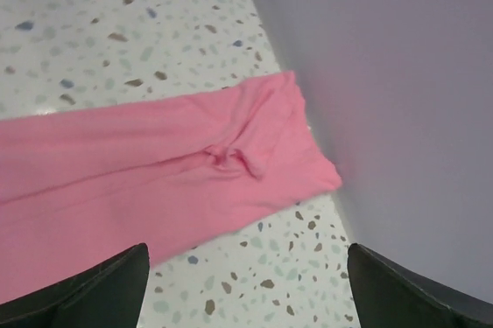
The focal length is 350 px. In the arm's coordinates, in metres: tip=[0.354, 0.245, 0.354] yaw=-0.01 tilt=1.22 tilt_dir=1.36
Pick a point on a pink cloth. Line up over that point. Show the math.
Pink cloth: at (65, 189)
Spot straight below the gripper: (119, 293)
Offset right in the image ≈ -0.079 m
Offset up in the image ≈ 0.124 m
Image right, in the arm's axes = (cos(yaw), sin(yaw)) = (cos(-0.01), sin(-0.01)) = (1.000, -0.010)
Image up, in the arm's axes = (-sin(yaw), cos(yaw)) = (0.010, 1.000)
Move = offset right × image right + offset up × image up = -0.079 × (1.000, -0.010) + 0.124 × (0.010, 1.000) = (-0.078, 0.125) m
Goal = tip + move = (0.354, 0.245) + (-0.078, 0.125) = (0.276, 0.370) m
Distance to move = √((-0.078)² + 0.125²) = 0.147 m
Lined up before moving (within 0.02 m)? 0.147 ≥ 0.02, so no
